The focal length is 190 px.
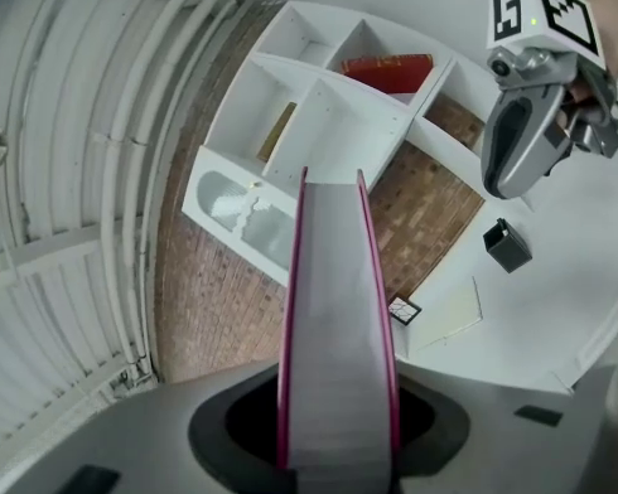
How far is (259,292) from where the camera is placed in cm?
114.7

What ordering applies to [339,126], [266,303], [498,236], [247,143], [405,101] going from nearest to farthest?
[498,236] < [405,101] < [339,126] < [247,143] < [266,303]

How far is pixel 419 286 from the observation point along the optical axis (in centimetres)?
83.6

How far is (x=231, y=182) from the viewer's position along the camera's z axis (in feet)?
2.193

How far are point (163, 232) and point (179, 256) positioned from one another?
253 mm

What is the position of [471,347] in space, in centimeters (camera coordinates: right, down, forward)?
(45.7, 27.7, 38.7)

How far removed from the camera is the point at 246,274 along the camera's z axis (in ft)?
3.748

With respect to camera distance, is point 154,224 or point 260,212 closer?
point 260,212

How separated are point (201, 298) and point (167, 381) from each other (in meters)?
2.391

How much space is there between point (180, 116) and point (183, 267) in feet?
3.515

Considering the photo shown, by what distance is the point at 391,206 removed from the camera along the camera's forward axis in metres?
0.806

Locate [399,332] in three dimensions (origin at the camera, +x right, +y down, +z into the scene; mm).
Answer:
(411, 386, 761)

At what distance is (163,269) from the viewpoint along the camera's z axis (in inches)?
56.86

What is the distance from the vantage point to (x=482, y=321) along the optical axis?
404 mm

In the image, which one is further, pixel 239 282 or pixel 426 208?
pixel 239 282

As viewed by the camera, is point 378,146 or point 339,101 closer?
point 339,101

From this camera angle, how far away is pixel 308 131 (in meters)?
0.687

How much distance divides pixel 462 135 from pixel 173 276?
82.14 inches

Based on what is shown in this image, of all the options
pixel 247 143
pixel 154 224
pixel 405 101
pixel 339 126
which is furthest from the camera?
pixel 154 224

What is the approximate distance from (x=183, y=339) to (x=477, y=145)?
2.569 meters

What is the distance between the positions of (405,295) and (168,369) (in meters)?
3.123

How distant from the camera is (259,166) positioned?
2.324ft

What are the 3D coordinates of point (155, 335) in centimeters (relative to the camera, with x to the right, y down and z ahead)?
(-191.1, 104.6, 186.8)
